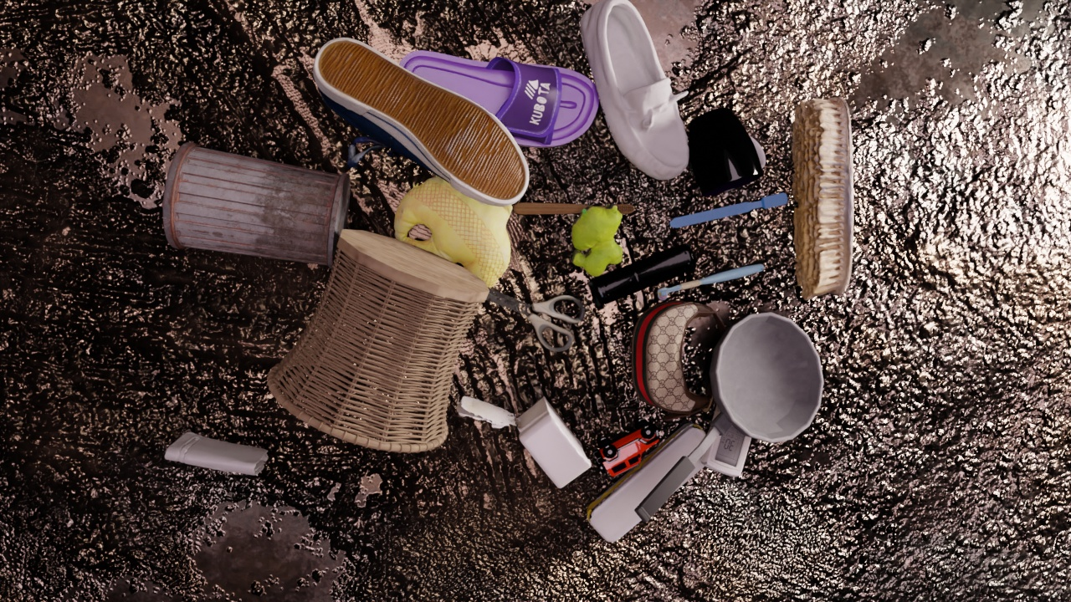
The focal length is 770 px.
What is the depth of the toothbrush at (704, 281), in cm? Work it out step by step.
Edge pixels: (657, 295), (763, 264)
Actual span parallel to the image plane ≈ 15.5 cm
Span in pixels = √((763 - 657)² + (295 - 264)²) = 110 px
Distance from the camera = focal length · actual span / span in pixels = 770 · 15.5 / 110 = 108.5 cm
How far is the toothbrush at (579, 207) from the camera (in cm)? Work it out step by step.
Edge pixels: (513, 208), (634, 208)
Actual span parallel to the image plane ≈ 16.5 cm
Span in pixels = 634 - 513 = 121 px
Distance from the camera = focal length · actual span / span in pixels = 770 · 16.5 / 121 = 105.0 cm
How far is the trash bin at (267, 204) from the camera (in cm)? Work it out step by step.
Edge pixels: (163, 191), (343, 228)
Actual span parallel to the image plane ≈ 22.7 cm
Span in pixels = √((343 - 163)² + (228 - 191)²) = 184 px
Distance from the camera = focal length · actual span / span in pixels = 770 · 22.7 / 184 = 95.0 cm
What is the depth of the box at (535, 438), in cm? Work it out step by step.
Edge pixels: (464, 396), (576, 478)
Actual span parallel to the image plane ≈ 18.6 cm
Span in pixels = √((576 - 464)² + (478 - 396)²) = 139 px
Distance from the camera = focal length · actual span / span in pixels = 770 · 18.6 / 139 = 103.0 cm
